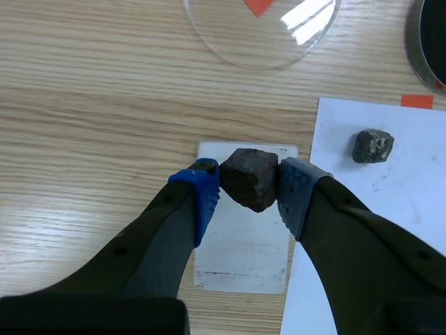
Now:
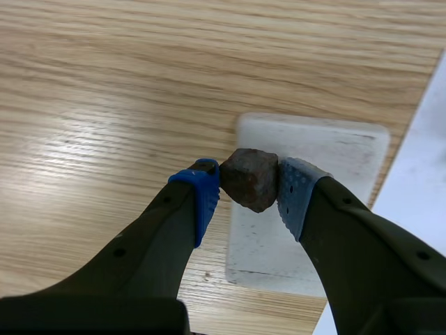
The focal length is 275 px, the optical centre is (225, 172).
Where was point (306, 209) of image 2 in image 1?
on the gripper
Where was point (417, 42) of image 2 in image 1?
[303, 94]
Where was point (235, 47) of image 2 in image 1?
[194, 99]
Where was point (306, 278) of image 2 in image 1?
[261, 275]
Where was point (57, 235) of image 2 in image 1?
[43, 259]
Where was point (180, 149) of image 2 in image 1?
[157, 171]
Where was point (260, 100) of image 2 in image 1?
[213, 132]
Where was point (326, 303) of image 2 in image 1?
[283, 309]
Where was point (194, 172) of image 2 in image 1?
on the gripper
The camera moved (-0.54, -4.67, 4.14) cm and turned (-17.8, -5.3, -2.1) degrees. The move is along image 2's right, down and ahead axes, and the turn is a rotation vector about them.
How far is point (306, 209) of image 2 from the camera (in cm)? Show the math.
Same point in image 1: it moves with the camera, so can't triangulate
Depth ≈ 11.4 cm
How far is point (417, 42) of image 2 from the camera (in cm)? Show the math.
Same point in image 1: (303, 94)
Lens distortion: small
Without the rotation = (303, 94) rotated by (17.8, 5.3, 2.1) degrees = (352, -12)
Parallax in x = 352 − 417 = -65 px
Pixels from centre = 352 − 225 = 127 px
Depth = (focal length × move right − pixels from centre × move ahead) ÷ parallax = (275 × (-0.54) − 127 × 4.14) ÷ (-65) = (-148.5 − 525.78) ÷ (-65) = -674.28 ÷ (-65) = 10.4 cm
